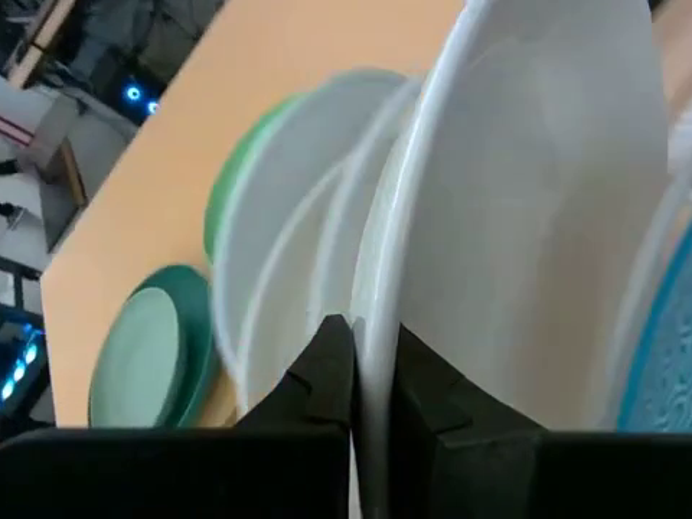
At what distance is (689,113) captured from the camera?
325 millimetres

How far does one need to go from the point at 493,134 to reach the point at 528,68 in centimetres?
2.3

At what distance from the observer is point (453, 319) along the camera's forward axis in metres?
0.144

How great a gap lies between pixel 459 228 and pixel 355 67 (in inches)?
19.34

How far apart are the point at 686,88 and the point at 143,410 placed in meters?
0.551

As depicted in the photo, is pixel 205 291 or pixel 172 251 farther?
pixel 172 251

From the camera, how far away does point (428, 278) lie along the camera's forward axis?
13.5 cm

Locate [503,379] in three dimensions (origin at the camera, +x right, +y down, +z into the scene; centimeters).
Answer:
(5.3, 4.1, 16.1)

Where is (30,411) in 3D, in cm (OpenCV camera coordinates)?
(-164.8, 79.7, 229.2)

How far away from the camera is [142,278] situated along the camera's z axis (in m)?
0.715

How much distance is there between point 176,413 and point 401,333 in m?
0.448

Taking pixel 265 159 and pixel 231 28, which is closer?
pixel 265 159

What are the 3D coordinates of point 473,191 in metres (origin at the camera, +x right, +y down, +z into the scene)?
(0.038, -0.021, 0.146)

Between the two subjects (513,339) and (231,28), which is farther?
(231,28)

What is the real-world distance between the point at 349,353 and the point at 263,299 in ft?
0.298

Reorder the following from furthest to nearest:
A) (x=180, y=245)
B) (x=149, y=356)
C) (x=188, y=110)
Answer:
(x=188, y=110) > (x=180, y=245) > (x=149, y=356)

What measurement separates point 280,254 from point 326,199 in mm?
27

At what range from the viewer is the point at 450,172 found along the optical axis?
0.137 metres

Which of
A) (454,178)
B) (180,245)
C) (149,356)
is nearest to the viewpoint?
(454,178)

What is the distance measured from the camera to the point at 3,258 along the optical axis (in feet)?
9.010

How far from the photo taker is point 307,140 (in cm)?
19.0

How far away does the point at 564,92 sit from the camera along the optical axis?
0.161 m

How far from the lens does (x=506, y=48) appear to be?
136 mm
